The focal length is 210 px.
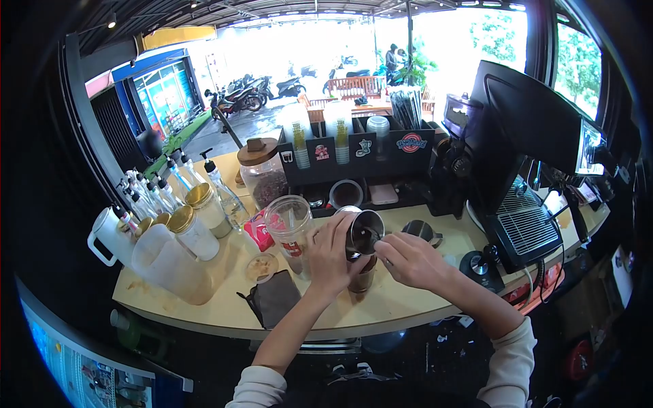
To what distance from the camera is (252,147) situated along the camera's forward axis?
21.07 inches

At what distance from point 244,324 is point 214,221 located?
0.316 metres

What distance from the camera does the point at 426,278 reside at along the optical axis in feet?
0.795

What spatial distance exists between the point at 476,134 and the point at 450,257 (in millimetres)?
331

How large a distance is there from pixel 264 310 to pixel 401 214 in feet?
1.501

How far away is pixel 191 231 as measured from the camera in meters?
0.462

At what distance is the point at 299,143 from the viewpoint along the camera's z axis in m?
0.508

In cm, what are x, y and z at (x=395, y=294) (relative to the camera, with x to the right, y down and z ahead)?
(15.4, 19.9, 45.2)

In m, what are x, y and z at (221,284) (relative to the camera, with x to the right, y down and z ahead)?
(-0.301, 0.205, 0.495)

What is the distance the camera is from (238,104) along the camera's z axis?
17.544 feet

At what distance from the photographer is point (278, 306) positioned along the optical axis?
44.3 cm

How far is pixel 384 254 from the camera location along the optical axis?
255 mm

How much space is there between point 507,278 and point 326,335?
28.91 inches

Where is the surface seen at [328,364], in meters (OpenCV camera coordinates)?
(-0.012, 1.003, 1.087)

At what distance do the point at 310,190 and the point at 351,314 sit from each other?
1.298 ft

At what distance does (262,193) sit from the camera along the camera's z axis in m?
0.633

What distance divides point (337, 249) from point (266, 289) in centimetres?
28.2

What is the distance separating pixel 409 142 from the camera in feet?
1.613
